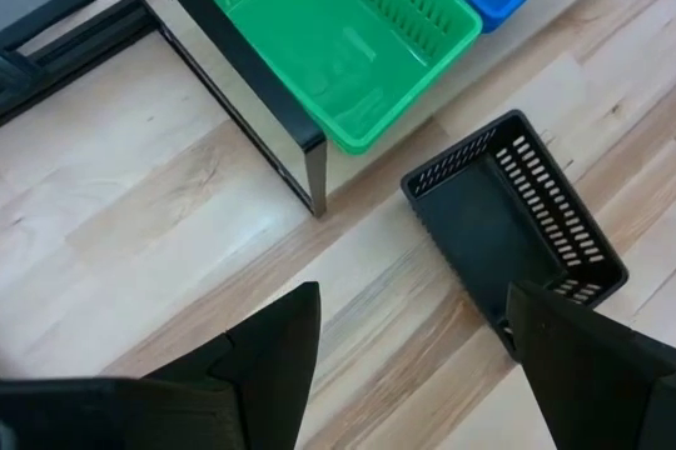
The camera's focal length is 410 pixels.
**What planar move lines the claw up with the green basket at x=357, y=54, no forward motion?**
2.5 centimetres left, 7.4 centimetres up.

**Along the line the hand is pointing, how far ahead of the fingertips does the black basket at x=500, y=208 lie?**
24.3 centimetres.

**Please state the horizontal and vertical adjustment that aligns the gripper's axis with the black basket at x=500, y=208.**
9.6 centimetres right, 4.8 centimetres down.

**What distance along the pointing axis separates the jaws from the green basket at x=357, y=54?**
21.6 centimetres.

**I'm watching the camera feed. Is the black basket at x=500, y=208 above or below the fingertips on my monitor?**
Above.

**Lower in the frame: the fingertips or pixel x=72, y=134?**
The fingertips.

